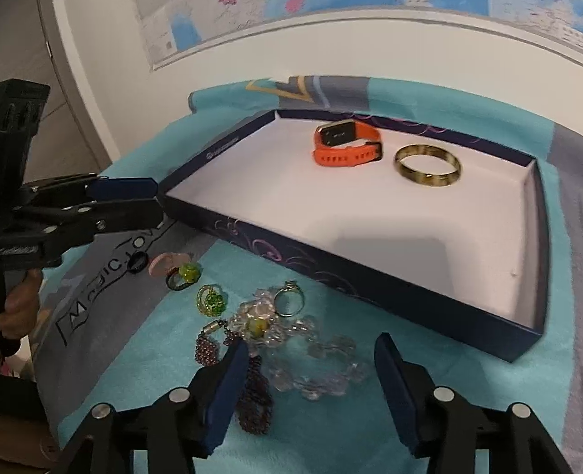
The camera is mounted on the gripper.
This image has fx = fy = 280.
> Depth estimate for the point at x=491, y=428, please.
1.9 in.
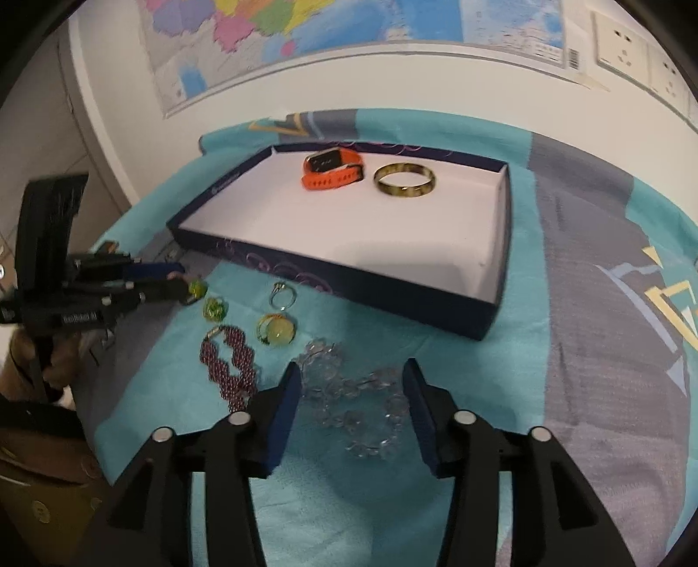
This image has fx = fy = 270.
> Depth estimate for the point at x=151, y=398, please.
5.4 in.
